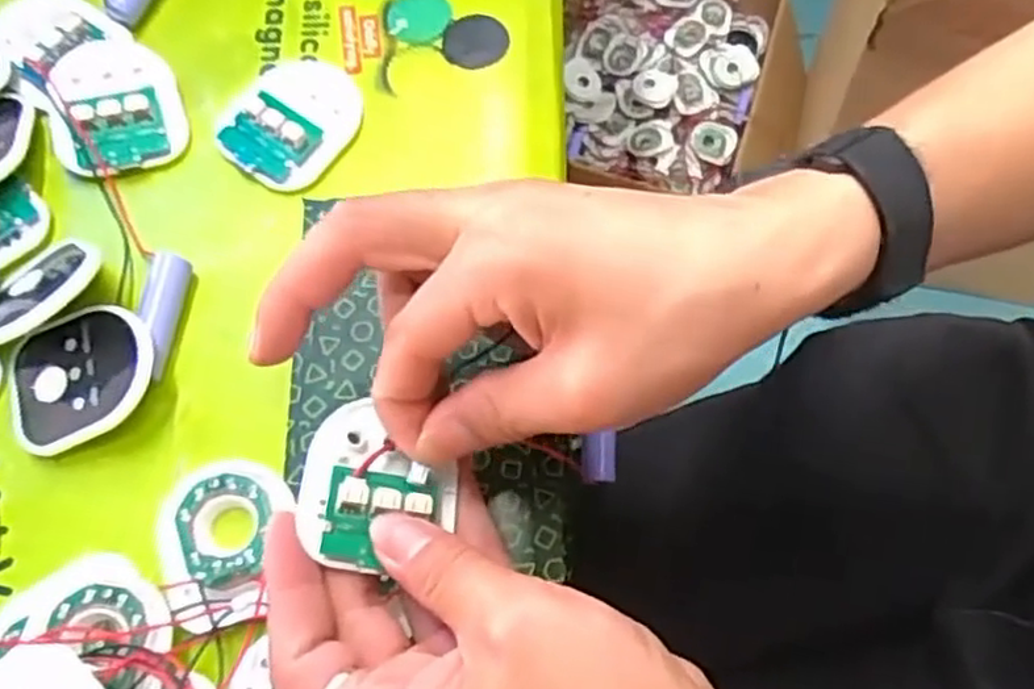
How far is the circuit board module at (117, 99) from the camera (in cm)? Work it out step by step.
Edges: (48, 114), (186, 114)
Real size ≈ 5.6 cm
Size in pixels = 186 − 48 = 138 px
Focal length ≈ 840 px
Depth = focal length × real size ÷ size in pixels = 840 × 5.6 ÷ 138 = 34.1 cm
